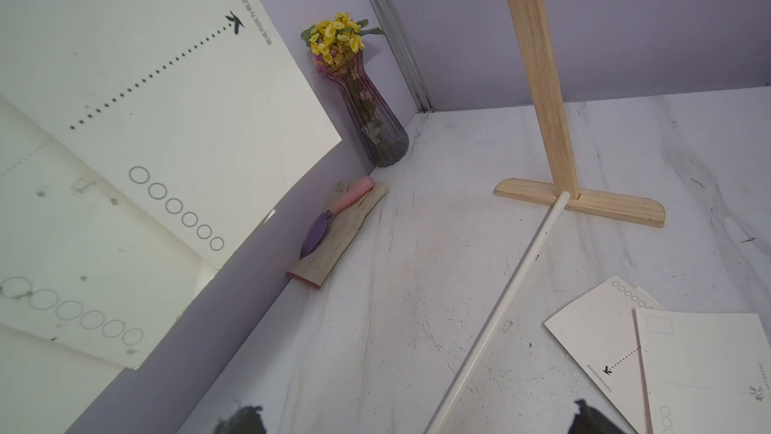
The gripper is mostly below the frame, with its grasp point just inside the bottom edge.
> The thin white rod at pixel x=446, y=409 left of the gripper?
No.
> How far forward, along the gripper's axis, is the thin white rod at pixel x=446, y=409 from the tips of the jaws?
The thin white rod at pixel x=446, y=409 is 17.0cm ahead.
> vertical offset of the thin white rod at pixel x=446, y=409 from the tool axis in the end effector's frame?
Shift 21.7cm down.
